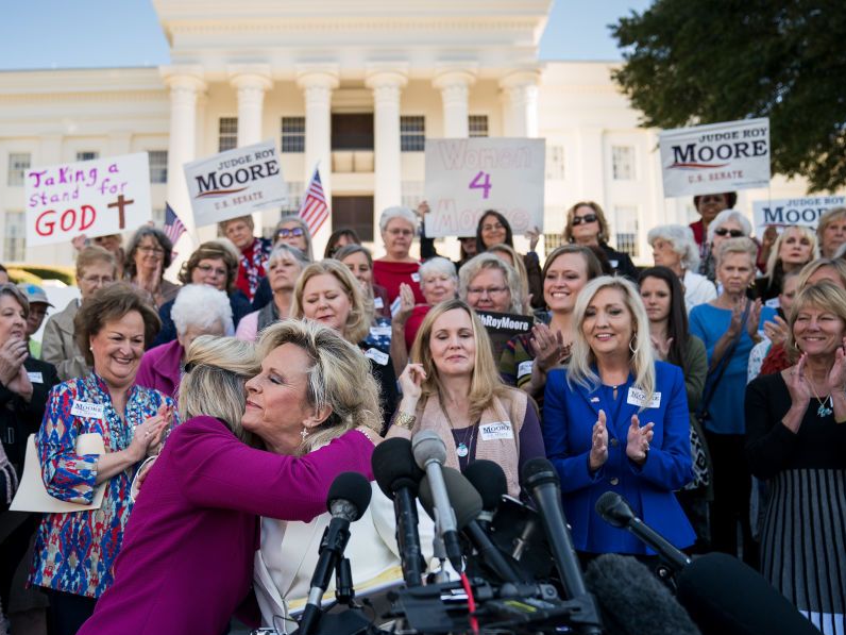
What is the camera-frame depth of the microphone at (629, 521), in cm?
218.0
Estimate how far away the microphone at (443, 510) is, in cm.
186.5
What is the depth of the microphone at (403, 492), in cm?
199.7
